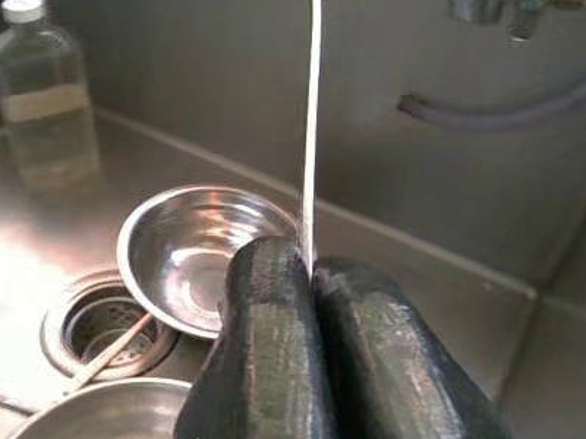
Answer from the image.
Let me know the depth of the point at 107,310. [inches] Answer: About 17.3 inches.
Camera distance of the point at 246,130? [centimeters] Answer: About 52.0 centimeters.
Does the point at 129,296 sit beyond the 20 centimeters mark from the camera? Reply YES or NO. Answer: YES.
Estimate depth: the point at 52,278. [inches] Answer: About 18.0 inches.
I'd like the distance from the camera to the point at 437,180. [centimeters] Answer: About 44.8 centimeters.
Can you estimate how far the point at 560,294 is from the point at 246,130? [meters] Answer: About 0.283 meters.
